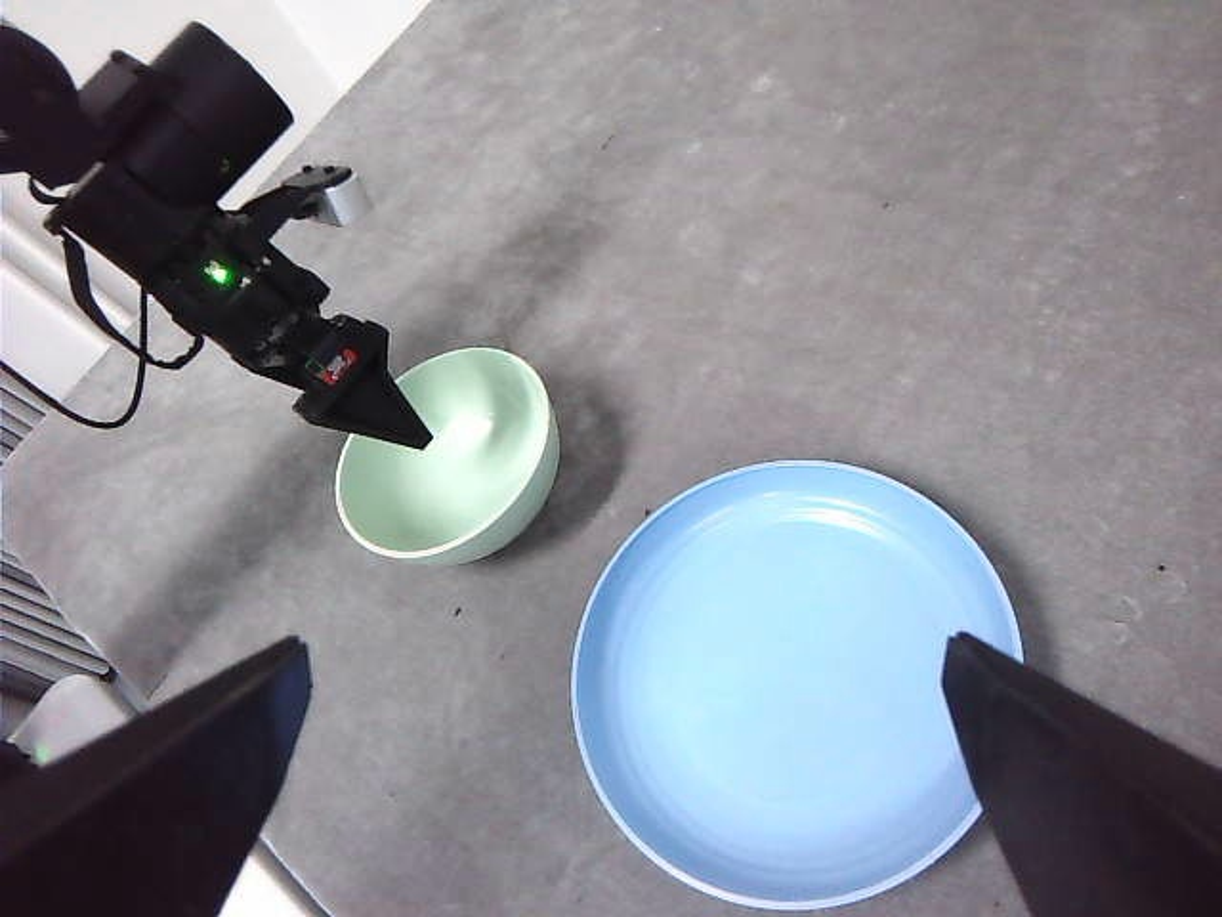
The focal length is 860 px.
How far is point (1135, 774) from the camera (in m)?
0.08
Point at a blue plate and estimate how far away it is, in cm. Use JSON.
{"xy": [766, 736], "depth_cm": 38.6}
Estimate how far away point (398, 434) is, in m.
0.48
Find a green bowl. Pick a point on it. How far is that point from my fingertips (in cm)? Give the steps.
Where the fingertips would meet: at (633, 662), depth ≈ 12.3 cm
Green bowl: at (451, 501), depth ≈ 52.0 cm
Forward = object depth − fingertip depth = 52.0 − 12.3 = 39.7 cm
Right of the fingertips ≈ -10.7 cm
Down from the fingertips ≈ -0.2 cm
Straight-line distance = √(forward² + right² + down²) = √(39.7² + (-10.7)² + (-0.2)²) = 41.1 cm
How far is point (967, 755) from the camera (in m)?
0.12
